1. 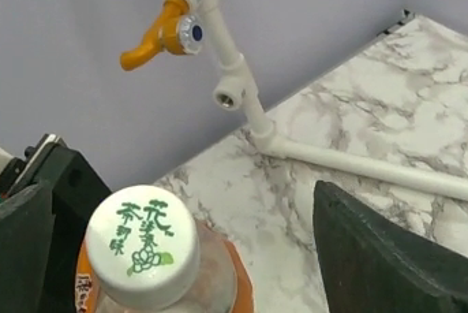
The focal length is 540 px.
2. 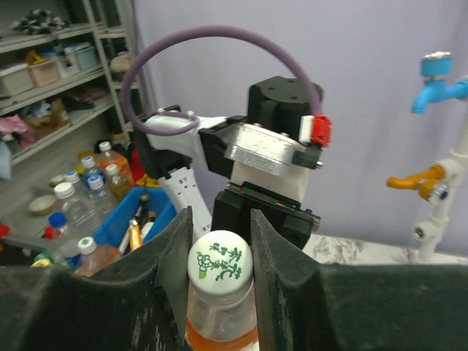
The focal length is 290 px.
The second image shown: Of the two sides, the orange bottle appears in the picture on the left.
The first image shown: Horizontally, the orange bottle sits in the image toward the left.
